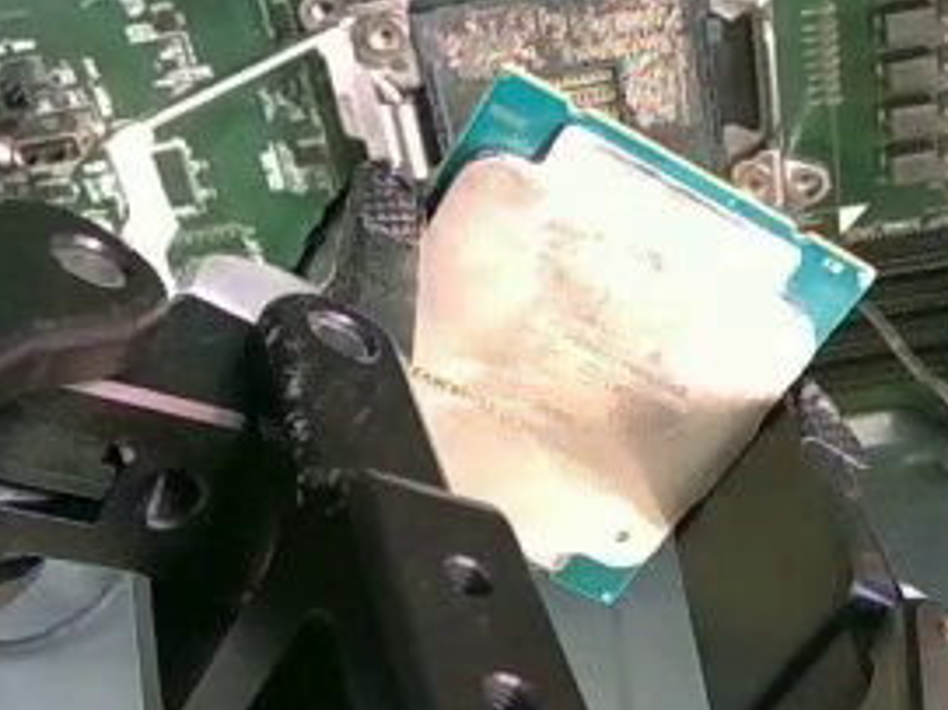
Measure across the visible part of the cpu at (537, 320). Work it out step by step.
Physical size: about 4.0 cm
Opposite edges: (422, 254), (743, 440)
Size in the image = sqrt((743 - 422)^2 + (440 - 254)^2) = 371 px
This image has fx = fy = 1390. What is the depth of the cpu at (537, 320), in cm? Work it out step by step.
Depth = focal length * physical size / size in the image = 1390 * 4.0 / 371 = 15.0 cm
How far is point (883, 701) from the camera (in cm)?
11.2
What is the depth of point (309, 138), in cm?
29.8
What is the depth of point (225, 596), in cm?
10.8
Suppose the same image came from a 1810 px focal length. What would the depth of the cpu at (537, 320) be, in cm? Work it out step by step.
Depth = focal length * physical size / size in the image = 1810 * 4.0 / 371 = 19.5 cm
